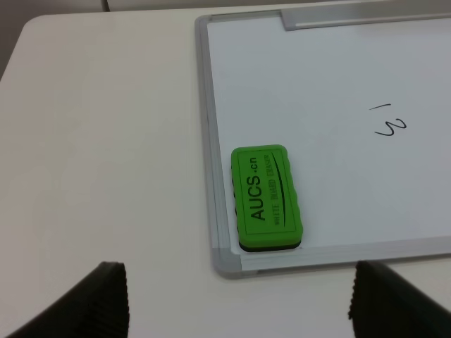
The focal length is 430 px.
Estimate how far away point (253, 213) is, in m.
0.387
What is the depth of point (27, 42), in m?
0.585
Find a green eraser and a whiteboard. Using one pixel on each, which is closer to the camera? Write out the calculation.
Green eraser: pixel (268, 215), depth ≈ 38.4 cm
Whiteboard: pixel (299, 91), depth ≈ 51.0 cm
Depths: 38.4 < 51.0
Answer: green eraser
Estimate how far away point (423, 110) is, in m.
0.487
